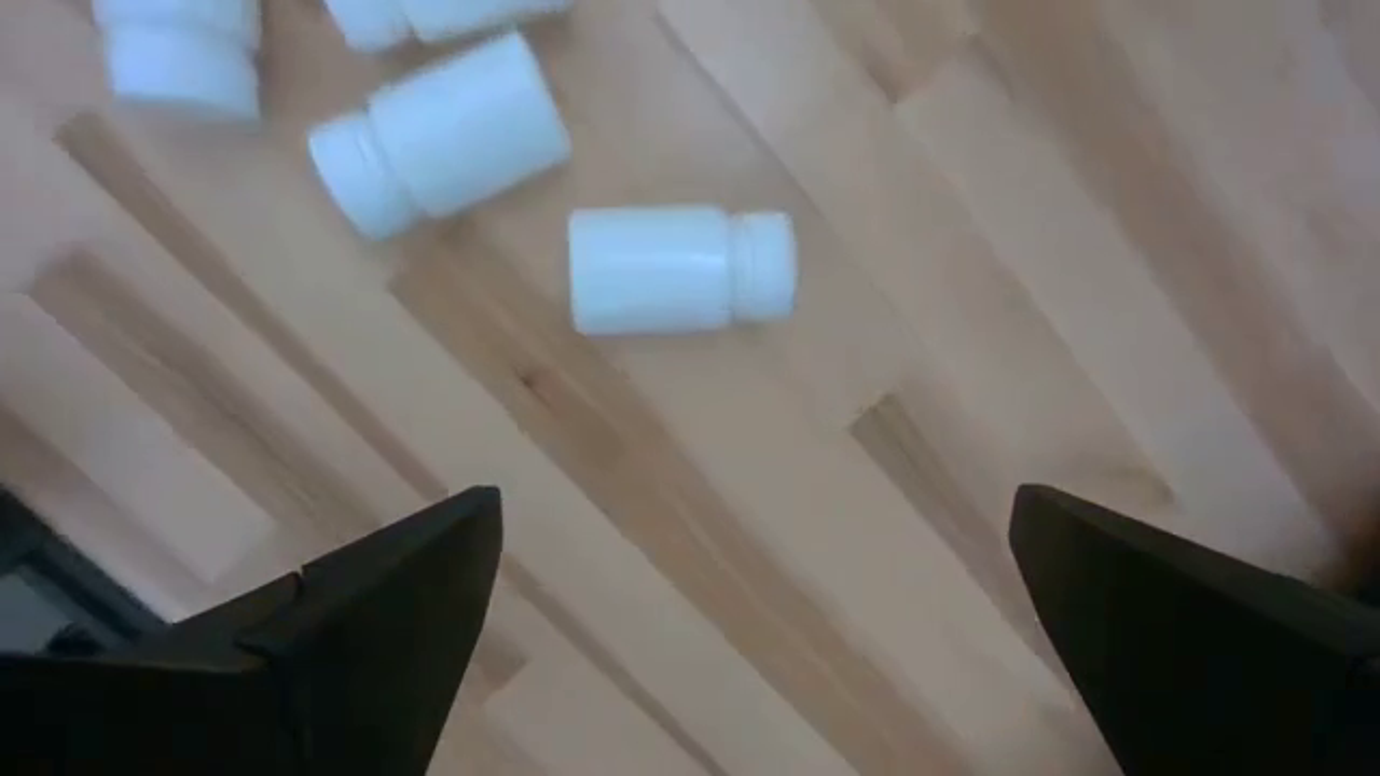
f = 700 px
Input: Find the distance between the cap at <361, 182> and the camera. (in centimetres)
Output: about 20.2cm
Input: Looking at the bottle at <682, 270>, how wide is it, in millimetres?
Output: about 38mm
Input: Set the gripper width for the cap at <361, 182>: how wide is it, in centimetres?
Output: about 1.9cm
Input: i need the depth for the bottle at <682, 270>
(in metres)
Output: about 0.215m
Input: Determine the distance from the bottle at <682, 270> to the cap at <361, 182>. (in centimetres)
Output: about 9.7cm
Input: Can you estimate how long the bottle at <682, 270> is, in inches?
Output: about 2.8in
